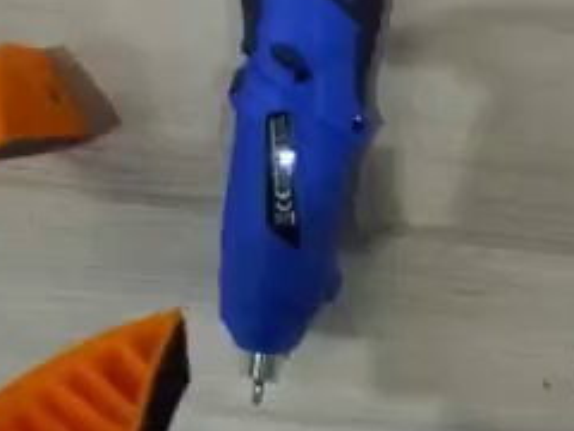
the spot at (192, 156) depth: 37.8 centimetres
the spot at (558, 367) observed depth: 37.5 centimetres
the spot at (355, 199) z-depth: 37.4 centimetres
camera-to-spot at (309, 108) distance: 33.0 centimetres
estimated 3D distance, the spot at (316, 44) to the spot at (197, 357): 14.9 centimetres
